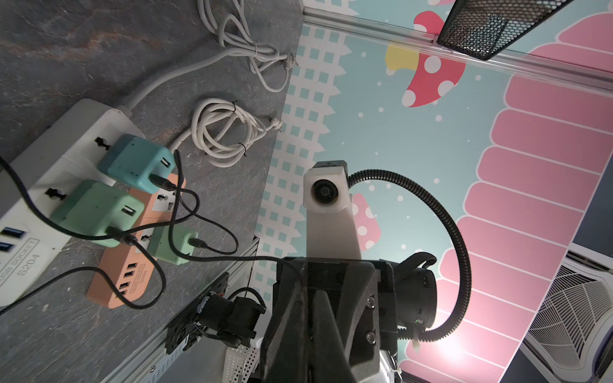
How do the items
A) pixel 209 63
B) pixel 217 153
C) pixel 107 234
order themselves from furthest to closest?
pixel 217 153
pixel 209 63
pixel 107 234

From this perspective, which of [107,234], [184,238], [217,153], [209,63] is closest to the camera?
[107,234]

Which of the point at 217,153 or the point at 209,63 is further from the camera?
the point at 217,153

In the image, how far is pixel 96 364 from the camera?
0.924 ft

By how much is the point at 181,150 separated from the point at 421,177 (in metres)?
0.661

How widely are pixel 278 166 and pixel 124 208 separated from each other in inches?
23.60

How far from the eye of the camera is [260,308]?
496 millimetres

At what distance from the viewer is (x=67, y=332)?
0.236 meters

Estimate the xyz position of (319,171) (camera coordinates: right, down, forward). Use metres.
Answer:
(0.008, -0.012, 0.186)

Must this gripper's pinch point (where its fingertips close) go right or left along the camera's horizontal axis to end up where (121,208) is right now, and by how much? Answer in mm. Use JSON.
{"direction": "left", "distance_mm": 155}

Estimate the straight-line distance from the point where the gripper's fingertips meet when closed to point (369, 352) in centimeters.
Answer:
9.4

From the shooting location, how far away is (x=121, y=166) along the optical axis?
0.188 metres

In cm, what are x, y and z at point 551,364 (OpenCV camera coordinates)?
(166.1, 115.5, 146.9)

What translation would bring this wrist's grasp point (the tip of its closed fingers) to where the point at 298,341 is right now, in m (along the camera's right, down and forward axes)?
(-0.003, -0.005, -0.028)

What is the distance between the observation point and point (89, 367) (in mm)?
273

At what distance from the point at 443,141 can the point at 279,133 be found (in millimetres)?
533

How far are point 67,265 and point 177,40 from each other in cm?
26.3

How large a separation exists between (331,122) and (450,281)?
62.9cm

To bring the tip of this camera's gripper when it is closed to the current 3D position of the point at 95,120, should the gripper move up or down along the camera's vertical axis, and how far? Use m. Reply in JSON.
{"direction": "up", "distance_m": 0.102}

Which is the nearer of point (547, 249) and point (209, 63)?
point (209, 63)

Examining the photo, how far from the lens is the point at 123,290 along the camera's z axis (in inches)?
10.02

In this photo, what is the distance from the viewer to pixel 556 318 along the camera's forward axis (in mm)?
1509

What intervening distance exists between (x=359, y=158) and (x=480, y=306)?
59.2 cm

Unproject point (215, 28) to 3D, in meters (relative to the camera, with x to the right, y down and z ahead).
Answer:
(-0.135, -0.212, 0.308)

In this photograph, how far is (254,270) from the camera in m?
0.837

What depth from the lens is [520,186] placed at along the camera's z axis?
0.637 metres

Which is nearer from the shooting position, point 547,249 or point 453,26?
point 453,26
